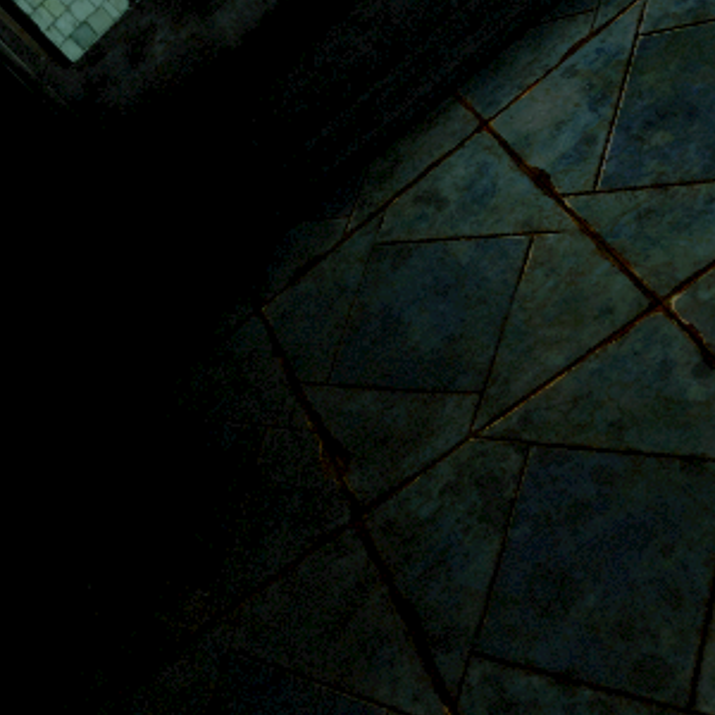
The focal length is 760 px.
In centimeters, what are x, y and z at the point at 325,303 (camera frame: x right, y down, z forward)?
(-14, -22, 370)

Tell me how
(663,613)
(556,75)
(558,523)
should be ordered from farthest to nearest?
1. (556,75)
2. (558,523)
3. (663,613)

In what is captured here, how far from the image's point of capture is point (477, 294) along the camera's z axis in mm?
3258

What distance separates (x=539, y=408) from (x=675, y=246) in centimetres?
77

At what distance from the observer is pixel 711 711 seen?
203cm

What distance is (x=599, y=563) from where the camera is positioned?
242cm

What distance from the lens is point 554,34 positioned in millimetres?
3813

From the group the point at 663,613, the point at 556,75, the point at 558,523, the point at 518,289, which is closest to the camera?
the point at 663,613

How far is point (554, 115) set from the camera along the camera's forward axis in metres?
3.55

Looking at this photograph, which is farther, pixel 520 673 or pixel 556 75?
pixel 556 75

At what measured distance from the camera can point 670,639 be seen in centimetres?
219

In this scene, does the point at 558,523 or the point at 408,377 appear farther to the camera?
the point at 408,377

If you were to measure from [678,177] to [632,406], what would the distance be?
96 cm

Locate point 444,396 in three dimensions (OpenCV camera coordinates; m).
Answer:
(0.36, 0.18, 3.08)

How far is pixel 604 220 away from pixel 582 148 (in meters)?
0.41

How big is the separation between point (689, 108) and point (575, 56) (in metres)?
0.68

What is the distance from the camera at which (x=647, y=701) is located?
6.97ft

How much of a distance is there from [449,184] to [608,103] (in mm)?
732

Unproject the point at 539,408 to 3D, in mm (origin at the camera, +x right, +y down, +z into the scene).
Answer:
(683, 210, 2829)

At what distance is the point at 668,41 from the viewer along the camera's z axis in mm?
3428

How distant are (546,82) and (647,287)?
4.16 ft

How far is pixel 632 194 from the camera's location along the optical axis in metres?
3.12

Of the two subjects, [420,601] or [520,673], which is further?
[420,601]
